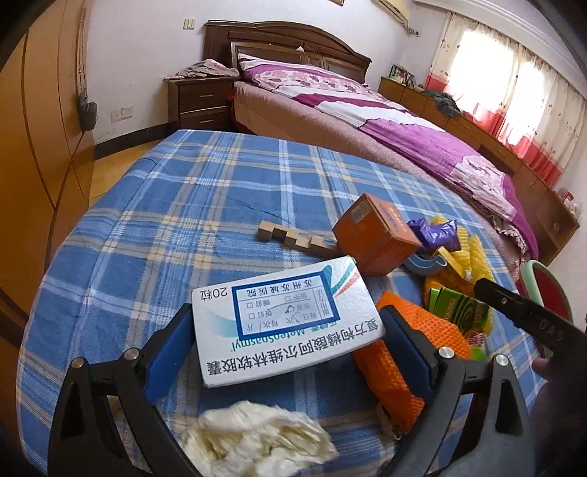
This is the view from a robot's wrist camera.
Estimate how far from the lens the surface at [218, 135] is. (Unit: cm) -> 30.9 centimetres.
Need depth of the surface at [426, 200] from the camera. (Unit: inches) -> 12.1 inches.
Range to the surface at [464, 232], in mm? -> 238 millimetres.
